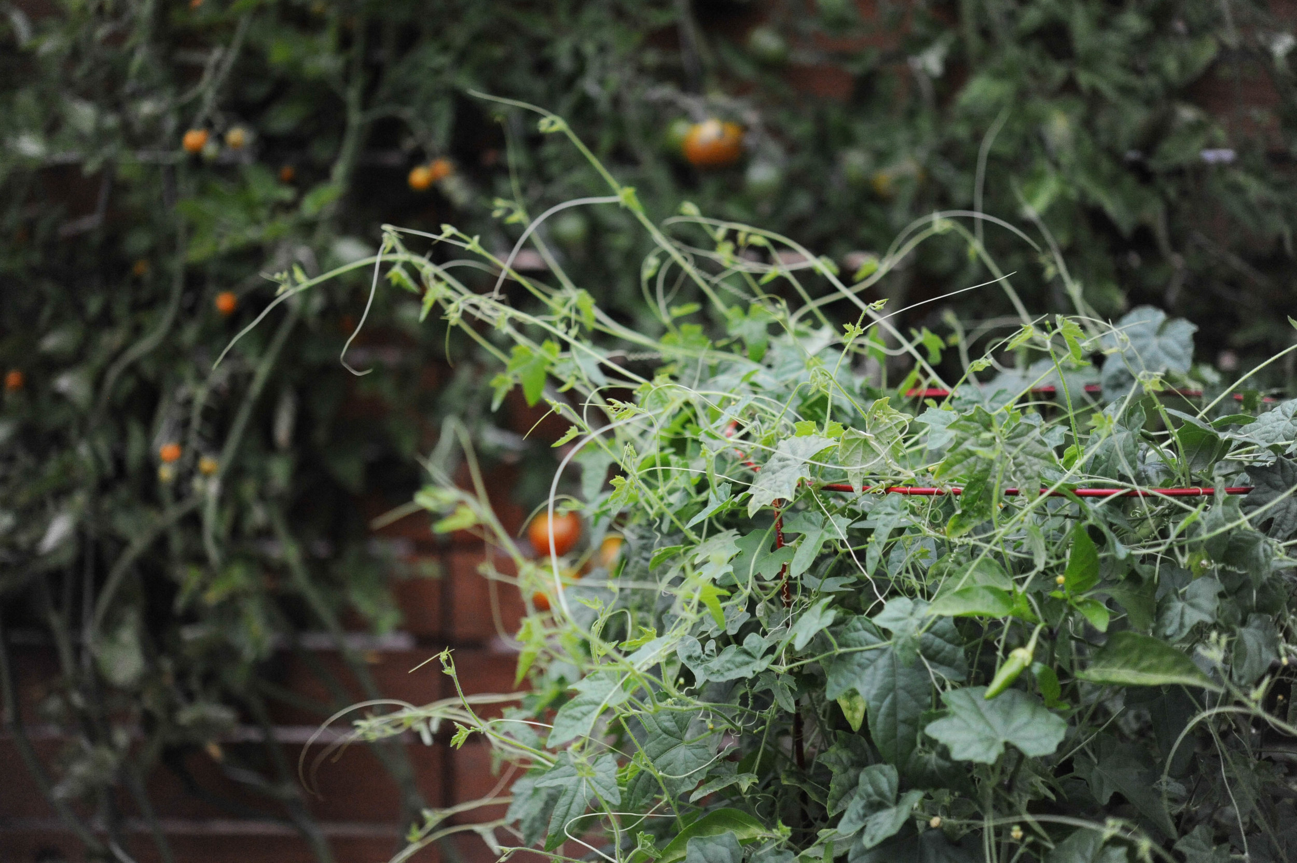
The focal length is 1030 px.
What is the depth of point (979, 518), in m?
0.594
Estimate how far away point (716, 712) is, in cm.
64.6
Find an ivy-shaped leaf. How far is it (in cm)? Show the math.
Pixel: (996, 724)
Edges: (929, 723), (1066, 728)
Size in pixels = √((1066 − 929)² + (728 − 723)²) = 137 px
Actual size ≈ 7.2 cm
Depth = focal length × actual size ÷ size in pixels = 1030 × 7.2 ÷ 137 = 54.1 cm
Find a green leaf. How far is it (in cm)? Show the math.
Pixel: (880, 687)
Edges: (846, 625), (913, 748)
Size in pixels = √((913 − 846)² + (748 − 625)²) = 140 px
Actual size ≈ 7.8 cm
Depth = focal length × actual size ÷ size in pixels = 1030 × 7.8 ÷ 140 = 57.4 cm
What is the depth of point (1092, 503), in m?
0.617
